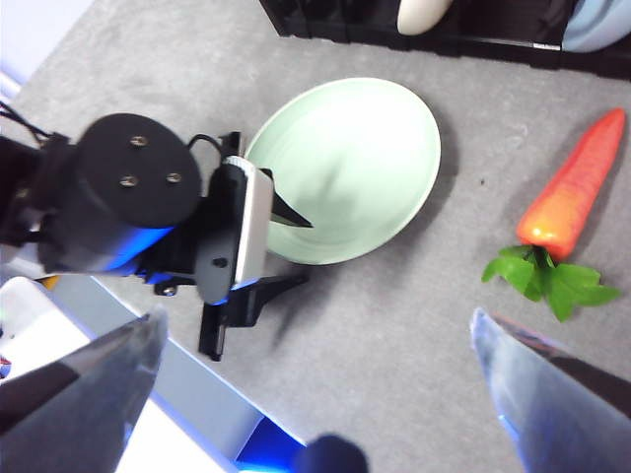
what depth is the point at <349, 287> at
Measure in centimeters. Approximately 38.3 cm.
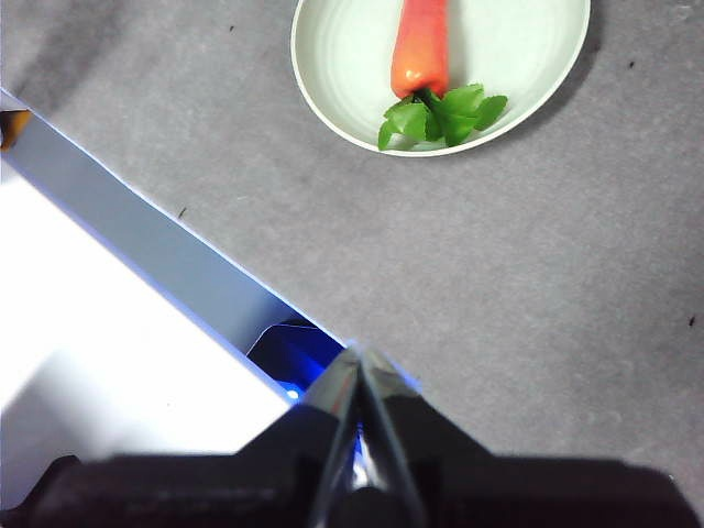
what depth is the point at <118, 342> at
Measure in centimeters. Approximately 37.8 cm.
